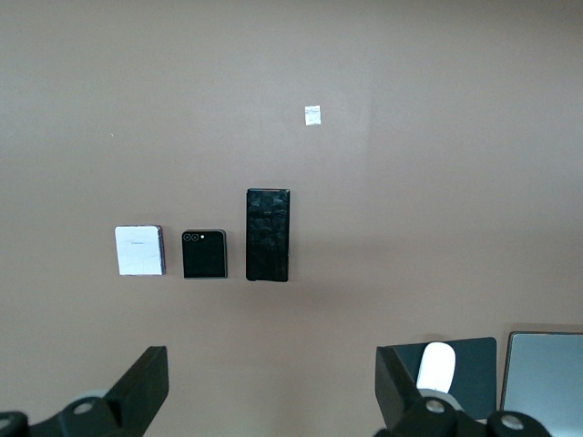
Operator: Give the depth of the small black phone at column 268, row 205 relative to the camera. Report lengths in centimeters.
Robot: Maybe 58.7 cm.
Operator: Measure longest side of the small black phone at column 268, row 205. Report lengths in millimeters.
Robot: Roughly 153 mm.
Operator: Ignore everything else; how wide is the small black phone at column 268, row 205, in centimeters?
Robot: That'd be about 7.1 cm.
